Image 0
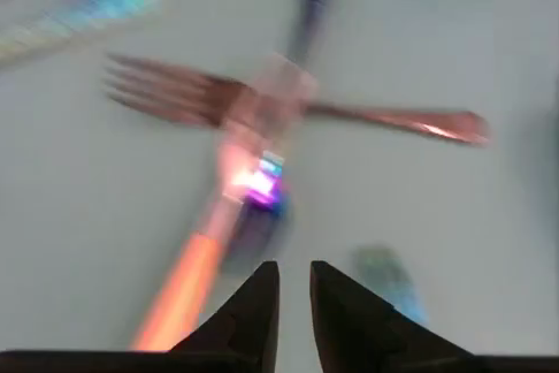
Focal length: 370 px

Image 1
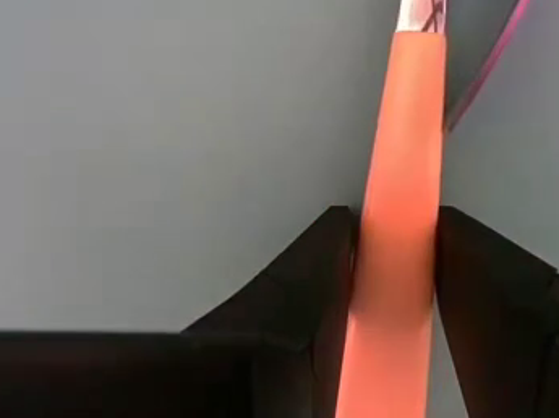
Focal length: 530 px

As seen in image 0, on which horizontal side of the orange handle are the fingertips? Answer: Right.
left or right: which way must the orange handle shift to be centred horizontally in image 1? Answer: Left.
